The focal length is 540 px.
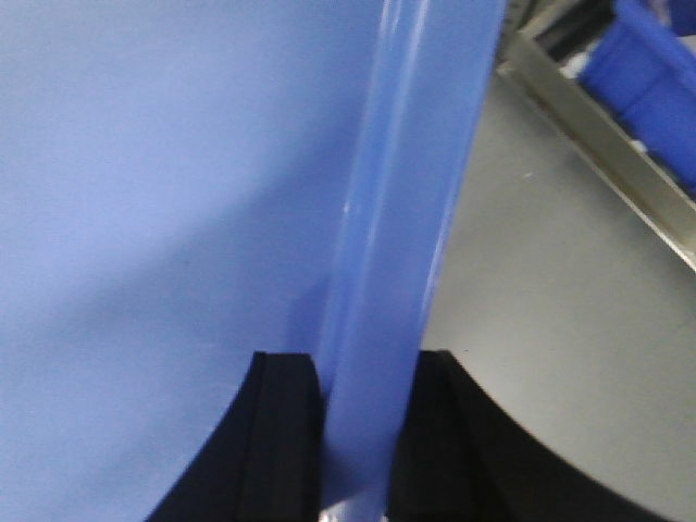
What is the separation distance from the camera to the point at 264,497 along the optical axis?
0.07 metres

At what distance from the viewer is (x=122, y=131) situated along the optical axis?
0.19m

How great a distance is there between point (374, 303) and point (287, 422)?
0.02m

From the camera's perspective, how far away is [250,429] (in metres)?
0.08

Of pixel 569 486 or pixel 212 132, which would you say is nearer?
pixel 569 486

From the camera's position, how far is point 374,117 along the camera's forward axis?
0.16m

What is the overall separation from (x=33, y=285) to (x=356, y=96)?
0.13 metres

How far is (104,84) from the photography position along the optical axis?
19.3cm

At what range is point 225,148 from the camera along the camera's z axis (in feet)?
0.59

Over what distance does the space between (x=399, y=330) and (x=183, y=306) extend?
0.364ft

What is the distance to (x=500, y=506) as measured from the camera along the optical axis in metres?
0.06

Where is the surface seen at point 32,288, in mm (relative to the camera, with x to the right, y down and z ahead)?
(-107, 16, 184)

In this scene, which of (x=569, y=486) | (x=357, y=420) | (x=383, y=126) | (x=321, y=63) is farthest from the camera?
(x=321, y=63)

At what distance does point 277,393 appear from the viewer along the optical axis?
0.09 m

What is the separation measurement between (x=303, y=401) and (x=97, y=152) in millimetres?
139

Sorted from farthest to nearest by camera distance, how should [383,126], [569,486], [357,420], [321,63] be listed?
1. [321,63]
2. [383,126]
3. [357,420]
4. [569,486]

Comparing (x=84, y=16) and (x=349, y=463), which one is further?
(x=84, y=16)

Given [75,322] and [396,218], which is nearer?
[396,218]

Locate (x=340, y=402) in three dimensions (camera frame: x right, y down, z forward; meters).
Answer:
(-0.001, 0.027, 0.090)

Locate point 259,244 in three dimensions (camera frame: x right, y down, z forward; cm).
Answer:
(-2.8, 0.0, 17.4)

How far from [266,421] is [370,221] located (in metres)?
0.04

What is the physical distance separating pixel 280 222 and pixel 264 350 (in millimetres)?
42

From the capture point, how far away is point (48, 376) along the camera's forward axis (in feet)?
0.60
